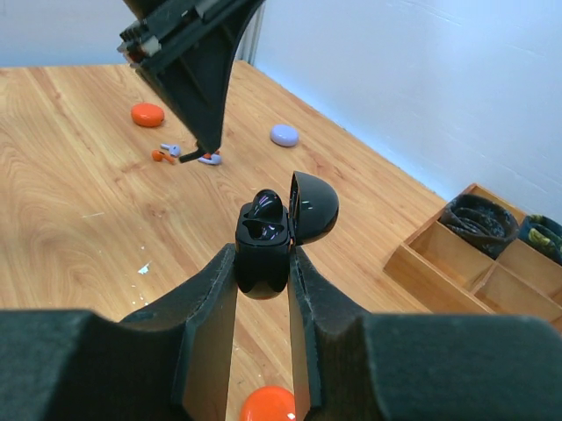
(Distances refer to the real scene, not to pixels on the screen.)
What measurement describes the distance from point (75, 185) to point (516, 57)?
24.09 inches

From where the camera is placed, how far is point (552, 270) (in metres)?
0.435

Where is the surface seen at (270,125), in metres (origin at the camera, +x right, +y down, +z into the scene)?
(-0.014, -0.151, 0.627)

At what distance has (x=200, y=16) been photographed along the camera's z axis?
21.6 cm

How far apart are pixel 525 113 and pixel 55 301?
626mm

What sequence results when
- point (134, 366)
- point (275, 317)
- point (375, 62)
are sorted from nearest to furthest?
point (134, 366) → point (275, 317) → point (375, 62)

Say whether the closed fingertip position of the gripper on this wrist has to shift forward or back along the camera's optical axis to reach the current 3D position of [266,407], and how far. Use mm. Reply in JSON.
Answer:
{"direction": "forward", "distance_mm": 100}

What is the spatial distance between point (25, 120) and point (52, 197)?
0.170 m

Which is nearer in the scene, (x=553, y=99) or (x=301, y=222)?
(x=301, y=222)

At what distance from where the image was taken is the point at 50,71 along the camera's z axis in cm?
57.8

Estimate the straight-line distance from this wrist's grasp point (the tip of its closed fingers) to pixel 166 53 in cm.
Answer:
14.9

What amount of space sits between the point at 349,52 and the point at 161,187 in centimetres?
46.9

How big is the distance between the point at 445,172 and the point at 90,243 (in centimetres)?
55.9

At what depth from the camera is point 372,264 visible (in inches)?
16.51

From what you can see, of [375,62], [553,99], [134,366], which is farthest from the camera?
[375,62]

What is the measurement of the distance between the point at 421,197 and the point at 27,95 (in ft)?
2.091

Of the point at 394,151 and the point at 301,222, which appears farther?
the point at 394,151

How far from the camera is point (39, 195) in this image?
37.1cm

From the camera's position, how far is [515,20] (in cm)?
47.1

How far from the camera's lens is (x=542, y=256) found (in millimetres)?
439

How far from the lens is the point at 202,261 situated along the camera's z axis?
35.9 cm

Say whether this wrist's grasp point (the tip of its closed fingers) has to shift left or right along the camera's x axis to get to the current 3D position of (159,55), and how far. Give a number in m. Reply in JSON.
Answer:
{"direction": "left", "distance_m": 0.068}

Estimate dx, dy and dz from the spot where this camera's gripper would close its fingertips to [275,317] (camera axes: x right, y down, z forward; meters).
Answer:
(0.003, 0.086, 0.182)

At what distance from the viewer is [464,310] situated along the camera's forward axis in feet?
1.165

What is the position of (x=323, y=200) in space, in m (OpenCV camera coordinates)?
(0.016, -0.003, 0.125)

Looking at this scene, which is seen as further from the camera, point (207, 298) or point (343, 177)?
point (343, 177)

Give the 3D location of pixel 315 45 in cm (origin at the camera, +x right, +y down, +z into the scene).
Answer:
(7.9, -34.7, 72.2)
